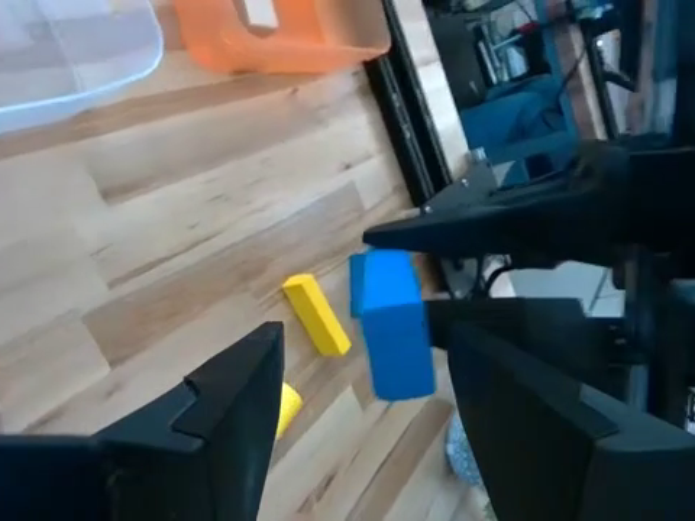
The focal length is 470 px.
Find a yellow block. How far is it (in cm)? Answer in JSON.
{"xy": [301, 287], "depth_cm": 37.7}
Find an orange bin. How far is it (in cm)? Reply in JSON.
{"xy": [246, 35], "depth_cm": 32.8}
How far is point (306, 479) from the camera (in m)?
0.38
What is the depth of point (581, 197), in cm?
16.0
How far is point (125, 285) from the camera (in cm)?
29.5
